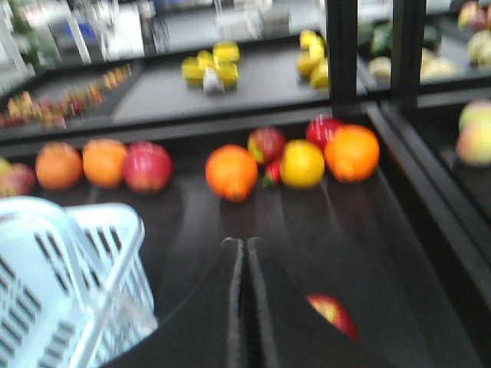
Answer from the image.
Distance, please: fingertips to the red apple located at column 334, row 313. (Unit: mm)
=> 279 mm
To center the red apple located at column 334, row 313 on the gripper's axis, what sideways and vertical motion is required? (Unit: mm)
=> right 83 mm, down 187 mm
